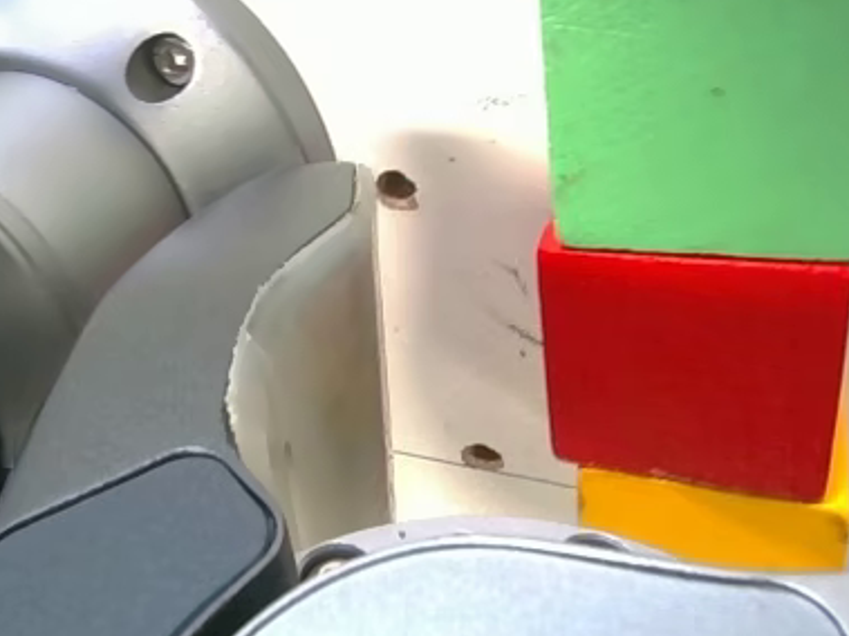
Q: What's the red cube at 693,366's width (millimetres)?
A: 39
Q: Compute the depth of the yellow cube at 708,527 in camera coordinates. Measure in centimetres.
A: 13.5
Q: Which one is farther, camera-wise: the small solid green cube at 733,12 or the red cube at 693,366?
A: red cube
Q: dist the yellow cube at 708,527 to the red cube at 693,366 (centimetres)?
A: 3.2
